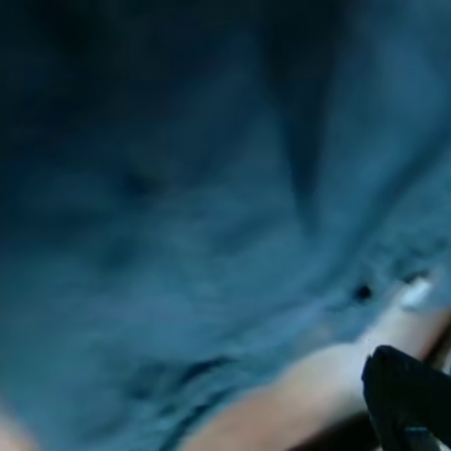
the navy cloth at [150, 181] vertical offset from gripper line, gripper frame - Up 4.0 cm
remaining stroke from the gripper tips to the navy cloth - 1.9 cm
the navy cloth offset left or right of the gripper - Left 0.4 cm
